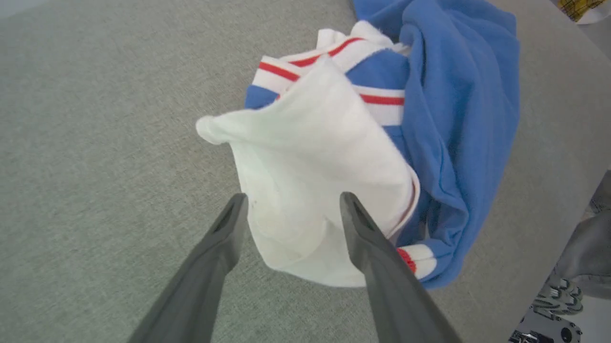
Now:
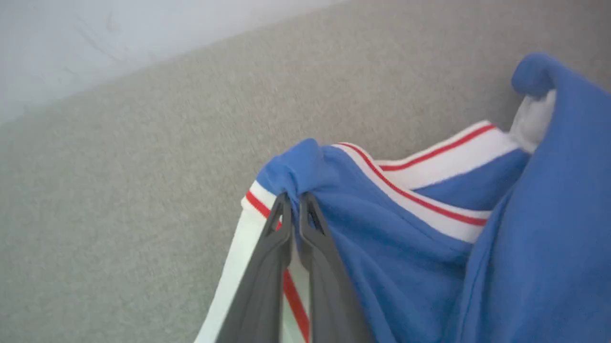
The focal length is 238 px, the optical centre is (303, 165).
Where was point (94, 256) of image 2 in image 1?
out of view
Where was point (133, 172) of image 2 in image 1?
out of view
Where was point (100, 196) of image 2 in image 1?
out of view
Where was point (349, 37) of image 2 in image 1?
out of view
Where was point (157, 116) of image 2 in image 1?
out of view
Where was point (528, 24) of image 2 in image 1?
out of view
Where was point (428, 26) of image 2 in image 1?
out of view
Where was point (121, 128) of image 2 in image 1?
out of view
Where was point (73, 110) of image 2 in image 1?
out of view
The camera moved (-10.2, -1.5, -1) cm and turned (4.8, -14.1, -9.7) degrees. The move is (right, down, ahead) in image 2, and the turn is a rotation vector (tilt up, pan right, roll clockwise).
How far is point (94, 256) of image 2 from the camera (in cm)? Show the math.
In image 1: out of view, so can't triangulate
Depth by eye ≈ 15.9 cm
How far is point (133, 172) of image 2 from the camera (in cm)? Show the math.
In image 1: out of view, so can't triangulate
Depth by eye ≈ 18.6 cm
